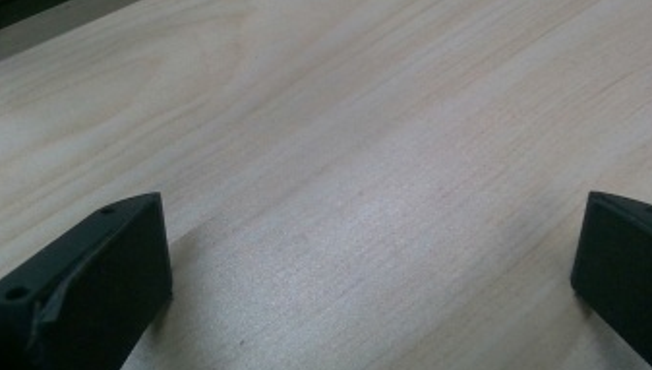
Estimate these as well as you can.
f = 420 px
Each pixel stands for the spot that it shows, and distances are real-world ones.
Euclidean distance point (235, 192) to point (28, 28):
9.3 cm
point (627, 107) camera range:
12.1 cm
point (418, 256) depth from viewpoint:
10.2 cm
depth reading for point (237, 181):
11.1 cm
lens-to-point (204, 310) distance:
9.7 cm
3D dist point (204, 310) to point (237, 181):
3.3 cm
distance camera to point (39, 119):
12.0 cm
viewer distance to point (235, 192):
11.0 cm
